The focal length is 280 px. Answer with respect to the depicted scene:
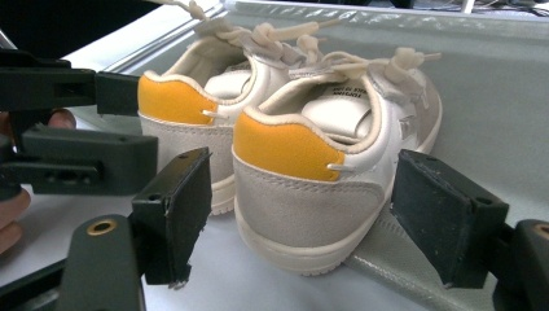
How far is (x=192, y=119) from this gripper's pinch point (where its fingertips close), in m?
0.052

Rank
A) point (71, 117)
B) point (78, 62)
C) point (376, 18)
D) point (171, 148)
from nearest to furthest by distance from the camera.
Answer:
1. point (171, 148)
2. point (71, 117)
3. point (376, 18)
4. point (78, 62)

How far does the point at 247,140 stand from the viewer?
0.283 ft

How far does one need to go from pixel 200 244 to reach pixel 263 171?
84mm

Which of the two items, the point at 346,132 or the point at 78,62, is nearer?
the point at 346,132

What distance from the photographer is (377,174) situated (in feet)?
0.298

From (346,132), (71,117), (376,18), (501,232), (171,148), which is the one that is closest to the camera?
(501,232)

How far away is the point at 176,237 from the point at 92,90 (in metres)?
0.131

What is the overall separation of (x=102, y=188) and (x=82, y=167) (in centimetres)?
1.0

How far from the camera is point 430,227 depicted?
0.258ft

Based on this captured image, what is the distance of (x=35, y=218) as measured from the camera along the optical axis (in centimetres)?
18.4

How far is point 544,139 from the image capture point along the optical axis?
0.527 feet

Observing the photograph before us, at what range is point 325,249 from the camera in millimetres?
117

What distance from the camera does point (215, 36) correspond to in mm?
144

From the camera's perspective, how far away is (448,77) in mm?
214

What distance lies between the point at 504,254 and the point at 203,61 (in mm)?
144

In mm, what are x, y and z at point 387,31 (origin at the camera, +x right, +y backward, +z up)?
(113, -278, 122)

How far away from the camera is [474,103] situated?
0.190 metres

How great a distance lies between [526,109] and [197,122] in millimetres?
203

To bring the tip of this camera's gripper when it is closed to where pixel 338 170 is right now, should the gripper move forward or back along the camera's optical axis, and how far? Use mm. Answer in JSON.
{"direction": "back", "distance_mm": 24}

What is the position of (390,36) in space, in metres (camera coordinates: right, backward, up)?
(0.112, -0.271, 0.114)

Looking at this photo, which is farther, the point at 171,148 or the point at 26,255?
the point at 26,255

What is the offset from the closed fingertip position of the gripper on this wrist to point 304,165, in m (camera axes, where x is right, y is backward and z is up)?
(0.001, 0.027, 0.004)

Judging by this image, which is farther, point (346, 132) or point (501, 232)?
point (346, 132)

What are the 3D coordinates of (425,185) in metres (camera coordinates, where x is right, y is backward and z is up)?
(0.043, -0.080, -0.009)

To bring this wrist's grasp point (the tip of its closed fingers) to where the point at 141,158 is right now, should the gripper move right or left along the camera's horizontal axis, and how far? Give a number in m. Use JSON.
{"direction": "left", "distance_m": 0.056}

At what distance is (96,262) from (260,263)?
9.8 centimetres
